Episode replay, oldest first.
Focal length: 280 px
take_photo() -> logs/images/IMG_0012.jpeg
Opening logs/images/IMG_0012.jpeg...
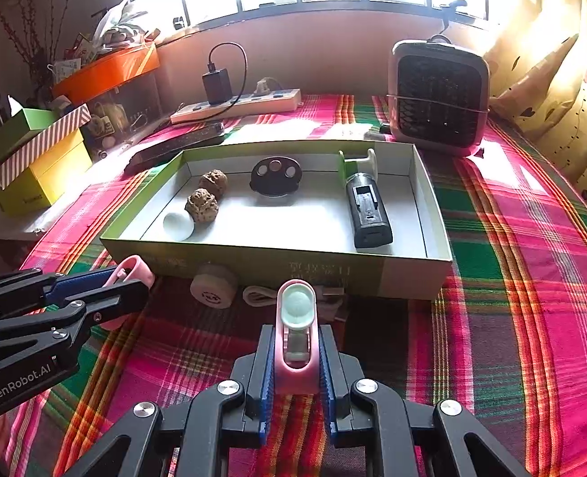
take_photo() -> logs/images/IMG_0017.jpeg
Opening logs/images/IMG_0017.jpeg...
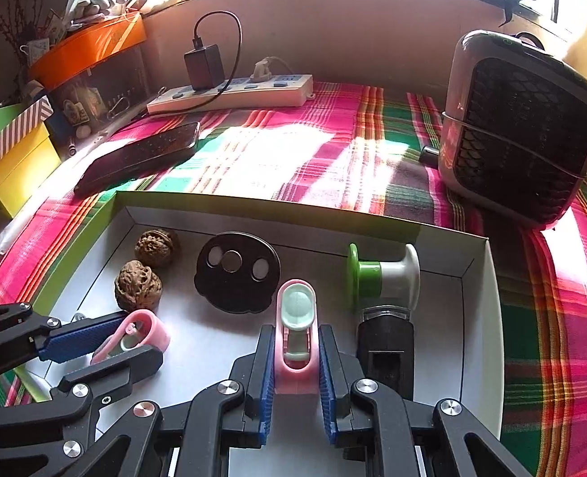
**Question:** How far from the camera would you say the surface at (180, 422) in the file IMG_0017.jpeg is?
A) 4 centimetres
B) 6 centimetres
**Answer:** B

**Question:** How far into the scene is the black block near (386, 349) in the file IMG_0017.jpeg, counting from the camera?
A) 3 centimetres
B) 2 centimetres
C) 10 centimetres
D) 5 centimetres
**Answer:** C

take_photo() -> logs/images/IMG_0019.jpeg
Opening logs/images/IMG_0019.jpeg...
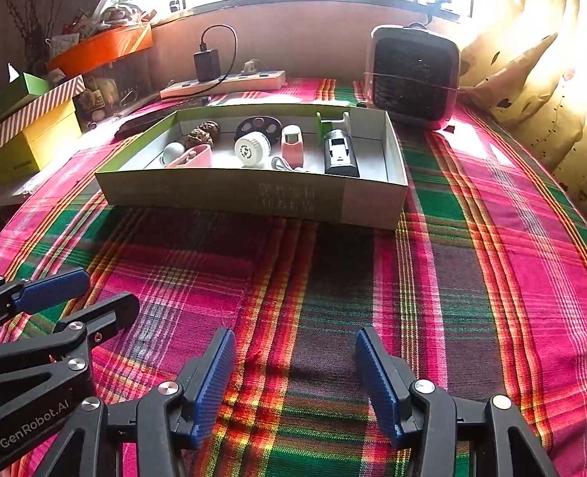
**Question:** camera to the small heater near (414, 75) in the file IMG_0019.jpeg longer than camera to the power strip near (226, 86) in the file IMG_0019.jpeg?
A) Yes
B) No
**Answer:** B

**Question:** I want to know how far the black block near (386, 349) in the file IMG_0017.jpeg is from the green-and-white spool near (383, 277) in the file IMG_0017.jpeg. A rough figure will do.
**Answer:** 3 centimetres

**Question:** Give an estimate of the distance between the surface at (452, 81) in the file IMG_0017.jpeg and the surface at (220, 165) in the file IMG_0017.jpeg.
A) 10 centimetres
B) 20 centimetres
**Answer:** B

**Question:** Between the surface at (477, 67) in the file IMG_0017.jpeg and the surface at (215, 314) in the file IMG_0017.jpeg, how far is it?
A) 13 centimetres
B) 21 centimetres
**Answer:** B

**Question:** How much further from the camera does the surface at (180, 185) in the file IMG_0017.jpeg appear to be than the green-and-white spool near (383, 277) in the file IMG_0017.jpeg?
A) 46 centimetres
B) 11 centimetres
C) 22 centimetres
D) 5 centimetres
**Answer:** B

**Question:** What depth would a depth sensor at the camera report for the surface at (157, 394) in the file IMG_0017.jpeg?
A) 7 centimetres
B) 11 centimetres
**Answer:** B

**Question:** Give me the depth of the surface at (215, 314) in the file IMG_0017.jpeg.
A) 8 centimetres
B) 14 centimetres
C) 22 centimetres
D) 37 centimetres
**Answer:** B

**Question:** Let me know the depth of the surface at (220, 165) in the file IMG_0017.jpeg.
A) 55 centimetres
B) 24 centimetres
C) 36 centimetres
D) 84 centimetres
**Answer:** B

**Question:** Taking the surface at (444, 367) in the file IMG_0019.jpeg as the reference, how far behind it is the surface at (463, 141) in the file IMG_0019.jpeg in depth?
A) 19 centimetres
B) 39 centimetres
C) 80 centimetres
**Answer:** A

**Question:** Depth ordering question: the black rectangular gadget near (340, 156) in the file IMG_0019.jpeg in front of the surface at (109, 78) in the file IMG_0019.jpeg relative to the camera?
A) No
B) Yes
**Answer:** B

